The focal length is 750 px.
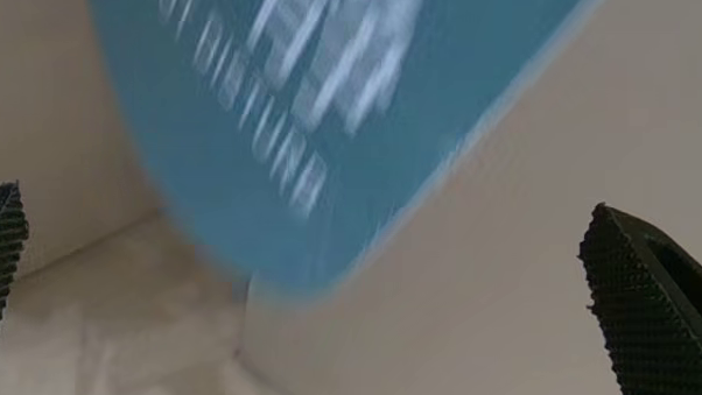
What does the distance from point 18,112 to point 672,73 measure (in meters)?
0.724

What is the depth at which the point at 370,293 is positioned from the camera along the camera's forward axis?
0.755 m

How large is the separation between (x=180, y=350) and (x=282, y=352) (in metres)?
0.187

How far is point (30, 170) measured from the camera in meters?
0.954

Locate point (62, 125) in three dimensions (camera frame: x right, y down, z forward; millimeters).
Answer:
(-381, -96, 954)

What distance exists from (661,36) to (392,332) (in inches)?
16.05

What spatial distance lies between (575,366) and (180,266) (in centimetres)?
65.3

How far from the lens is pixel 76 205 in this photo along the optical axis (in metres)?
1.064

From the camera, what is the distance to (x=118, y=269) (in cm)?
110.7

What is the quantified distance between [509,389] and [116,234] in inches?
26.98

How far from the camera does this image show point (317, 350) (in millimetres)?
877

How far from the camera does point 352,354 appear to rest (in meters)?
0.838

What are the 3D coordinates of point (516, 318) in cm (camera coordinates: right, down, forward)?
(13.6, 10.4, 66.0)

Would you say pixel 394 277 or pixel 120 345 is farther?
pixel 120 345

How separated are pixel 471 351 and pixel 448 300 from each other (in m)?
0.061

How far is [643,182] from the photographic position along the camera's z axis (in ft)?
1.705

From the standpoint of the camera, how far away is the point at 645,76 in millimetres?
480

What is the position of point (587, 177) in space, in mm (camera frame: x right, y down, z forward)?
(156, -12, 542)

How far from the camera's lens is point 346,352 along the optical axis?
2.774 ft
